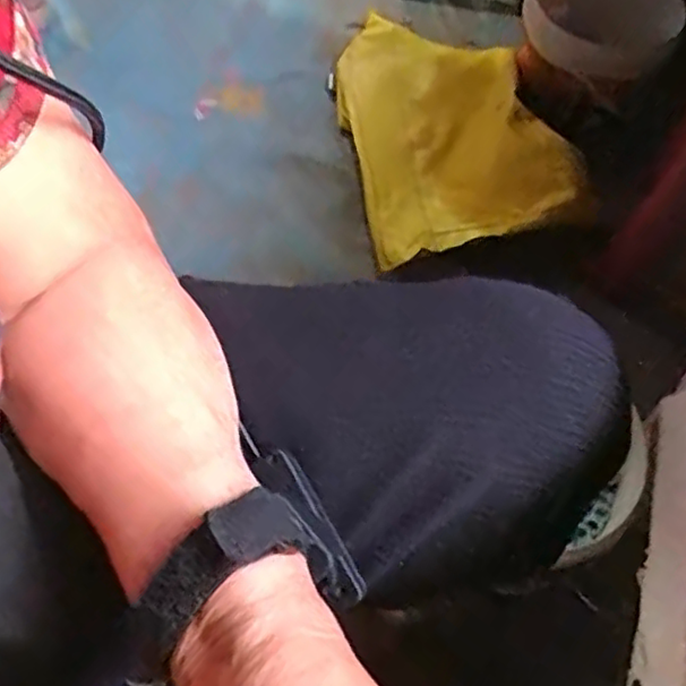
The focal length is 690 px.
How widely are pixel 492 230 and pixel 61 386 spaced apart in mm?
647

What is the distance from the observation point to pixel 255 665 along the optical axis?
0.699 ft

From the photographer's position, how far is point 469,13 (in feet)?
3.597

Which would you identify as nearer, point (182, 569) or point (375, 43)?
point (182, 569)

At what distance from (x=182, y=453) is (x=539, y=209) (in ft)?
2.174

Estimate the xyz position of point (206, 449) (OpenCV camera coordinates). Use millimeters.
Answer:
(-52, 41, 265)

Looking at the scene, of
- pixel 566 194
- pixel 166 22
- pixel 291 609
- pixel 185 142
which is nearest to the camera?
pixel 291 609

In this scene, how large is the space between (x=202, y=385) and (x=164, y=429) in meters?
0.030

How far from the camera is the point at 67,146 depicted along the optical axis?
0.276 meters

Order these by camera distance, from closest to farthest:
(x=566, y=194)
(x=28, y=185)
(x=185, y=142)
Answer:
(x=28, y=185) < (x=566, y=194) < (x=185, y=142)

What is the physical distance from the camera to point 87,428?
26.9 cm

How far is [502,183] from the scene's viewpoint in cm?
87.8

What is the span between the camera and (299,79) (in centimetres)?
107.1

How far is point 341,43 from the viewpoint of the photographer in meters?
1.107

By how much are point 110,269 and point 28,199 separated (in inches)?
1.61

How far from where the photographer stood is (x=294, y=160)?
3.301 feet

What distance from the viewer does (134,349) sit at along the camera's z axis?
0.278 m

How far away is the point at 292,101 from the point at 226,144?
0.130 metres

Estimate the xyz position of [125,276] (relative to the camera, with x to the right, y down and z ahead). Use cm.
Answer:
(-9.3, -2.8, 29.4)

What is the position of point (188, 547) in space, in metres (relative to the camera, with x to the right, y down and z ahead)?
(-0.053, 0.069, 0.236)

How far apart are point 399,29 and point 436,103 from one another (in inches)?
5.89

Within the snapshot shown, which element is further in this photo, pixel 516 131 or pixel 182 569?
pixel 516 131

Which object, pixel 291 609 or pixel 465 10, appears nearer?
pixel 291 609
